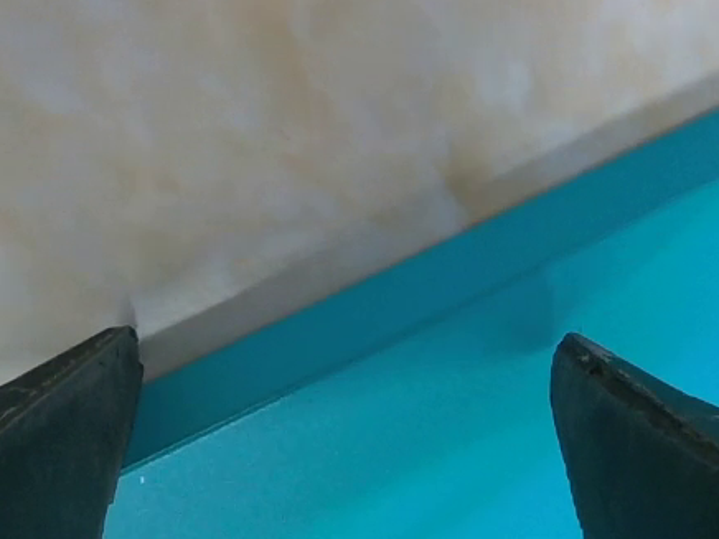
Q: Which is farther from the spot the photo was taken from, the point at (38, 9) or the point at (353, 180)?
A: point at (353, 180)
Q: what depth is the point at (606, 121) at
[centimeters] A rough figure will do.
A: 16
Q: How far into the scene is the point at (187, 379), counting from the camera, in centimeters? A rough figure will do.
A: 15
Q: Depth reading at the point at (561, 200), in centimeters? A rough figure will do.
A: 16
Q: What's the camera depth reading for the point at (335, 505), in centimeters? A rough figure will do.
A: 17
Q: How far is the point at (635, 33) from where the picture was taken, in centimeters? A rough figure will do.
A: 15
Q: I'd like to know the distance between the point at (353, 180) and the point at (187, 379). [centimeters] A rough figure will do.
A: 6
